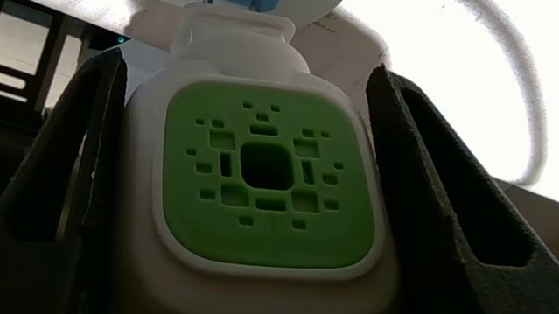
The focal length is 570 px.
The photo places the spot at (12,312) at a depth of 6.1 cm.
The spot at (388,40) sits 21.7 cm from the camera.
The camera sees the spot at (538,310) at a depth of 7.1 cm.
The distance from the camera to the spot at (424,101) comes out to 10.3 cm.
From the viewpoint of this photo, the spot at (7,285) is 6.4 cm away.
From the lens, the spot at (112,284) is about 8.1 cm away.
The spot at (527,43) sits 22.2 cm from the camera.
